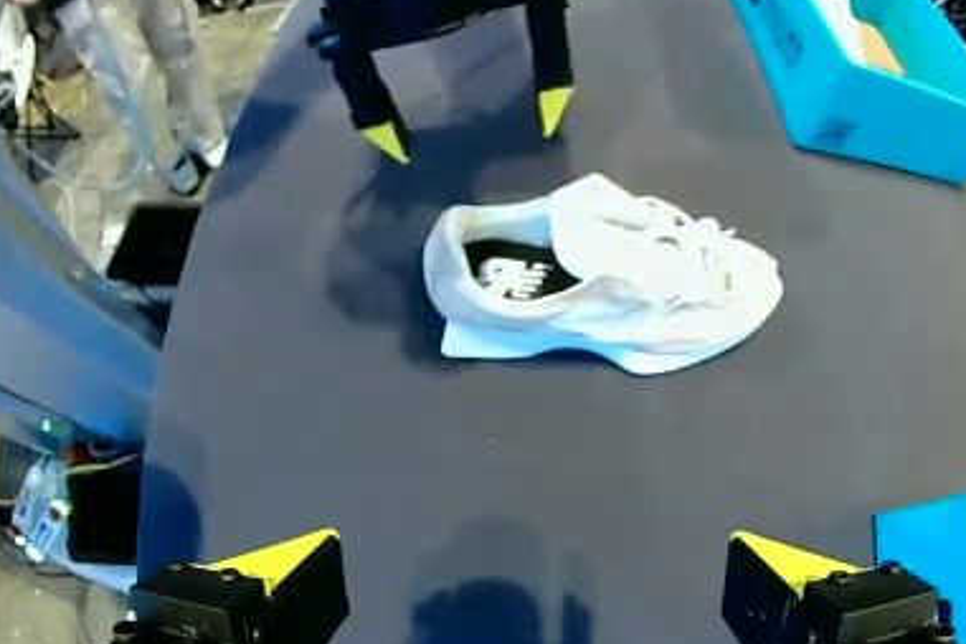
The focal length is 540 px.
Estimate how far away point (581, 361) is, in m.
0.429
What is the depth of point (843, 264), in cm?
48.3
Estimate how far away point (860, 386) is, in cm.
43.6
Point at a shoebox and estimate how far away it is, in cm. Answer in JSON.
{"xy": [916, 105], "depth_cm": 43.7}
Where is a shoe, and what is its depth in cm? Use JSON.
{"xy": [589, 267], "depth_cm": 35.6}
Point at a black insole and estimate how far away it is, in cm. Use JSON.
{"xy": [515, 270], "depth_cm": 40.5}
